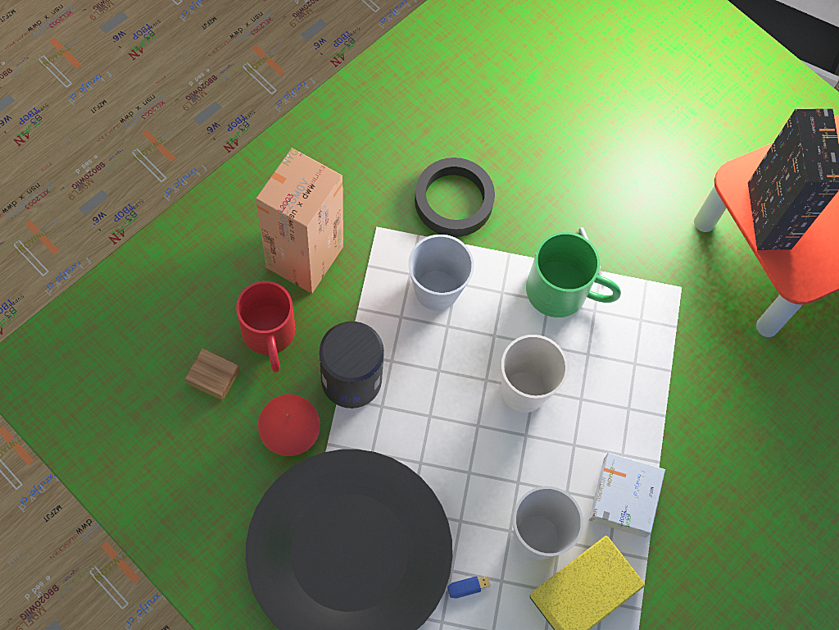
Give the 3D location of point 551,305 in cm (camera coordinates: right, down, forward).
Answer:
(16.3, -1.2, 154.7)

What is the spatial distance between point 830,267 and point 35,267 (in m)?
1.455

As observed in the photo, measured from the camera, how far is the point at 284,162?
4.655 feet

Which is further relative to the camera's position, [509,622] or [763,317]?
[763,317]

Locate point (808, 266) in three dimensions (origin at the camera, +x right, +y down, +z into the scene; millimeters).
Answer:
(458, -57, 1480)

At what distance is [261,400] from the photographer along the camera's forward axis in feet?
4.996

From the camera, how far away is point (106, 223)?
2354 mm

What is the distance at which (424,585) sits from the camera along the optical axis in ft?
4.724

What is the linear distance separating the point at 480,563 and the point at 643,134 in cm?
61.9

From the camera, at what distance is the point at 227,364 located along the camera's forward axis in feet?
4.967

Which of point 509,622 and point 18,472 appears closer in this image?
point 509,622

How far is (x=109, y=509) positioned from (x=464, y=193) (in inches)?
23.41

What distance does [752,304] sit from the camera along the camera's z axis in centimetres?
160.2

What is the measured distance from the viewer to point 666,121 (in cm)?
169.2

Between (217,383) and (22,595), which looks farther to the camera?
(22,595)

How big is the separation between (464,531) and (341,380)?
0.235 metres

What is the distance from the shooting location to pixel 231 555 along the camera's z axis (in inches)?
57.26

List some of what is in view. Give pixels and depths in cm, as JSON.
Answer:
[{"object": "box", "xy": [795, 179], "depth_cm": 135.6}, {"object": "sponge", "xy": [587, 588], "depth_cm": 142.3}]
